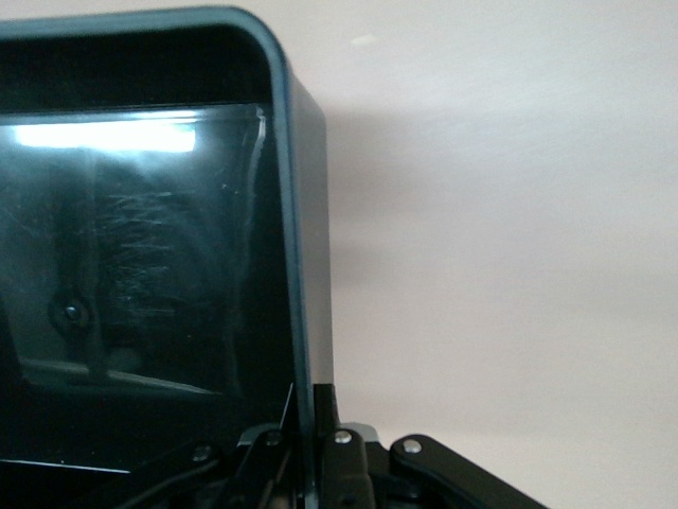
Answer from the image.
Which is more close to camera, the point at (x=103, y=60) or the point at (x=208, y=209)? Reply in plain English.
The point at (x=103, y=60) is closer.
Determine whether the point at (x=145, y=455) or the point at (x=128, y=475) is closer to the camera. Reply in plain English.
Going with the point at (x=128, y=475).
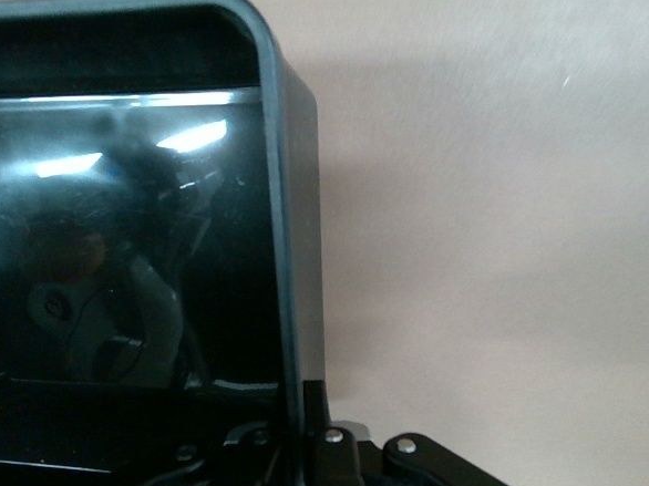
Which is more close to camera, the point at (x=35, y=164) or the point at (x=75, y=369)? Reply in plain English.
The point at (x=35, y=164) is closer.
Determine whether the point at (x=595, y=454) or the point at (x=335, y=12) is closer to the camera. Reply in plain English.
Going with the point at (x=335, y=12).
